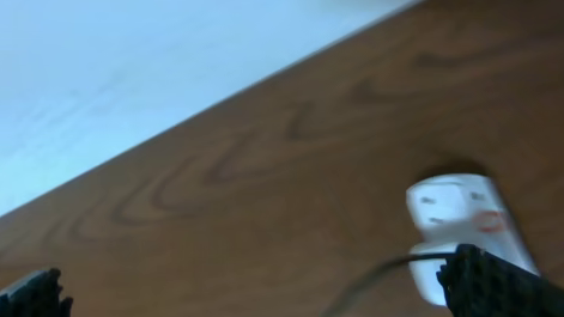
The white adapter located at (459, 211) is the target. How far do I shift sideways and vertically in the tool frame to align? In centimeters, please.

right: 19.4, down: 12.1

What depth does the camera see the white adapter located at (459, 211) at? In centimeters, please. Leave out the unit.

34.1

